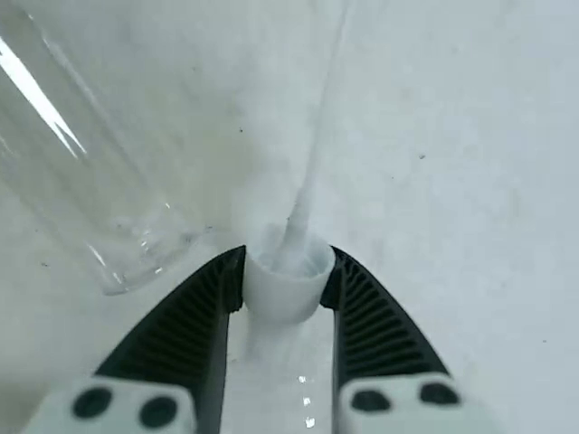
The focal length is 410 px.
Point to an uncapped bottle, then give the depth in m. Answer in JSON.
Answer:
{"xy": [73, 136], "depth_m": 0.146}

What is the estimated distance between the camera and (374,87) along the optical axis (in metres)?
0.141

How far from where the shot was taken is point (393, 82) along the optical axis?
0.141 meters

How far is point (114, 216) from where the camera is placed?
15.7cm

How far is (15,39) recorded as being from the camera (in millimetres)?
134

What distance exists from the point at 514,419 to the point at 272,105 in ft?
0.626

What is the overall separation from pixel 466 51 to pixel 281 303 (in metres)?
0.104

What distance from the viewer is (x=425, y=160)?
0.496ft

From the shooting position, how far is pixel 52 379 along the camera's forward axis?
0.622 feet

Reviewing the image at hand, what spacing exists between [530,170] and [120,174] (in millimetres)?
153

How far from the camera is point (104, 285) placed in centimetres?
16.9

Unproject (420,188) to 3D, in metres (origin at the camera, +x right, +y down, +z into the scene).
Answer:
(0.047, -0.011, 0.155)

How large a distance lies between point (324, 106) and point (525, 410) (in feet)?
0.583

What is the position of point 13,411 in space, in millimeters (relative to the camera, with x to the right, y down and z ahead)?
(-139, 95, 197)

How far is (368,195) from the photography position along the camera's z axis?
0.156 metres
